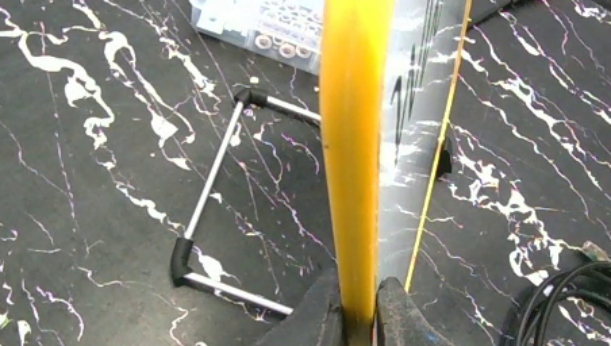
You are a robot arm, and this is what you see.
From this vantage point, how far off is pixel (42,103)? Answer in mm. Roughly 408 millimeters
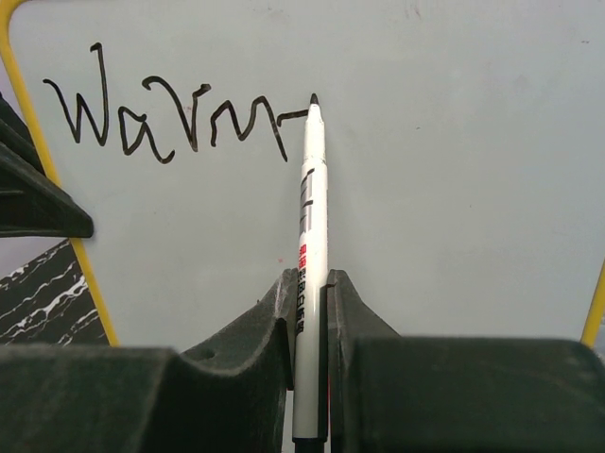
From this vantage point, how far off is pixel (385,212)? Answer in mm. Roughly 188 millimeters
